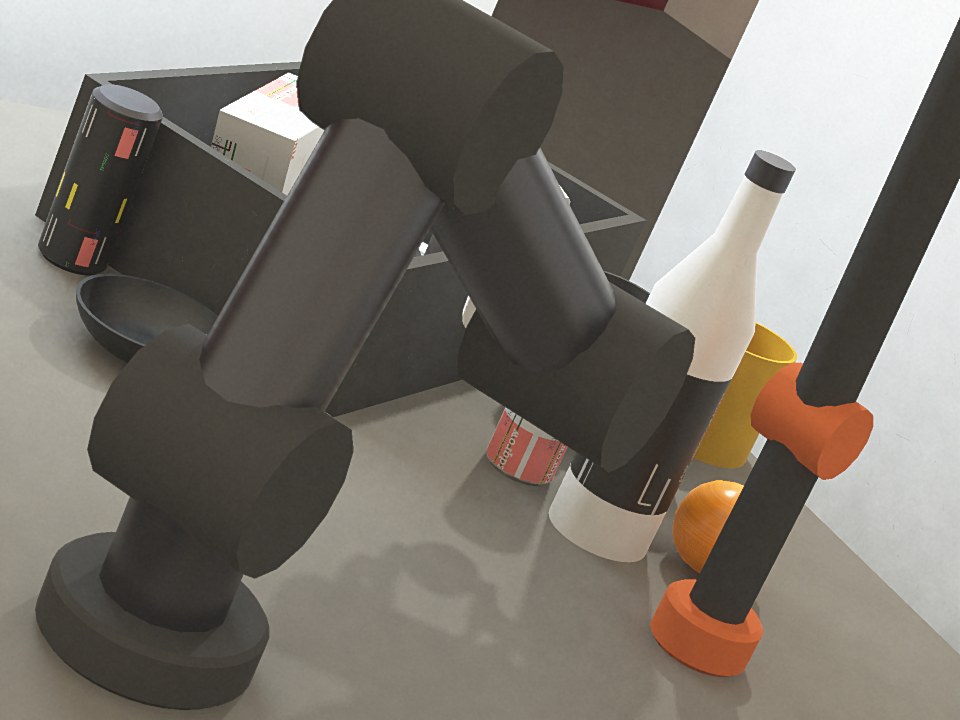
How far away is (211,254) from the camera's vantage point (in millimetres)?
1731

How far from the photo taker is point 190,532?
125.8 centimetres

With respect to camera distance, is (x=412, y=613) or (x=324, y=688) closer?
(x=324, y=688)

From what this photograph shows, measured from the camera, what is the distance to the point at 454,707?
1.403 m

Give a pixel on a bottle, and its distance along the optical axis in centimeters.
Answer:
[722, 334], 160.3 centimeters

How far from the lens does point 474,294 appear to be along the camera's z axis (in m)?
1.341

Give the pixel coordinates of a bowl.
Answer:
[135,311]

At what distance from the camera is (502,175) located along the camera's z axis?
1.268 metres

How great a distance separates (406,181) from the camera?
1236mm

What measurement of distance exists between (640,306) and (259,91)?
0.558 m

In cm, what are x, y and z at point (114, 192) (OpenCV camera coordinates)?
(-26.4, -12.1, 171.6)

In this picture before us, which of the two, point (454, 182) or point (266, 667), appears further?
point (266, 667)

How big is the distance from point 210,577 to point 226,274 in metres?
0.485

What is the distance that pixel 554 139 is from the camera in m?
5.127

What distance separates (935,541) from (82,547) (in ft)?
3.311

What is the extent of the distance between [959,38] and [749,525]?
0.344 m

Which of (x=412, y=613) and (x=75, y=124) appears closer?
(x=412, y=613)

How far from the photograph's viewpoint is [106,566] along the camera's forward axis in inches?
51.14

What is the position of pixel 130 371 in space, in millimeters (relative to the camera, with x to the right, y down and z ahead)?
(-185, 6, 1257)
